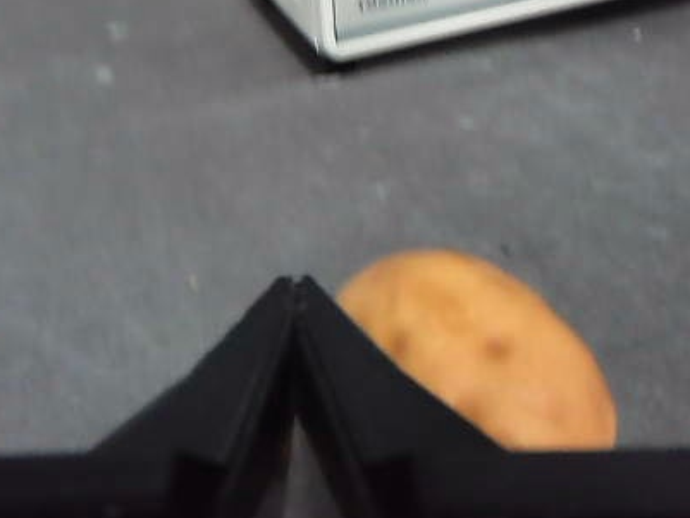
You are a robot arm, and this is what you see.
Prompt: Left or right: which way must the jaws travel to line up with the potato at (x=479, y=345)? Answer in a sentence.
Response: With the gripper as reference, the potato at (x=479, y=345) sits to the right.

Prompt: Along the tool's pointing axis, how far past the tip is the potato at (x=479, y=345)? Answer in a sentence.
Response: Along where the gripper points, the separation between its tips and the potato at (x=479, y=345) is 0.071m.

